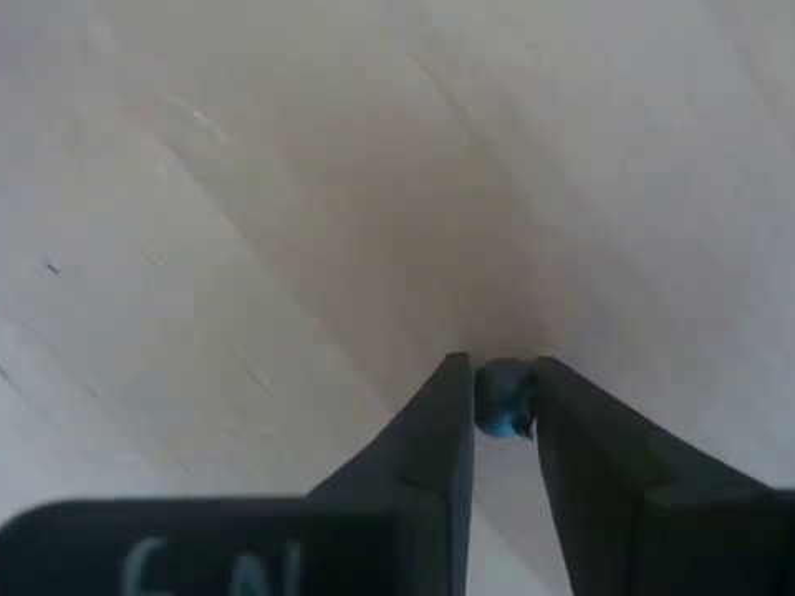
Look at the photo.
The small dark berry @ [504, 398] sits 1.1 centimetres from the gripper's fingertips.
